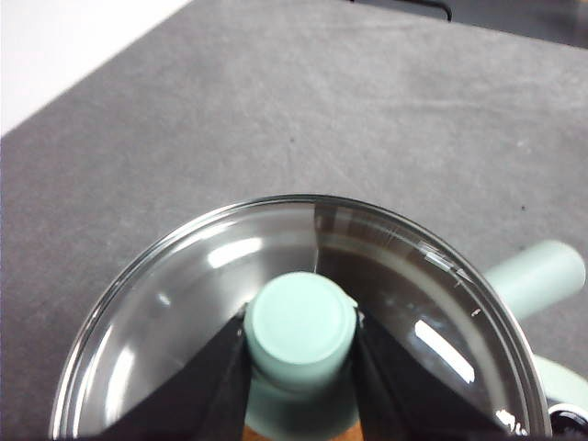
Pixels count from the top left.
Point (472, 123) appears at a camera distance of 0.492 m.
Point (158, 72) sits 0.542 m from the camera.
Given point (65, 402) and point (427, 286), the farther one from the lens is point (427, 286).
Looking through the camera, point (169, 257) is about 0.172 m away.
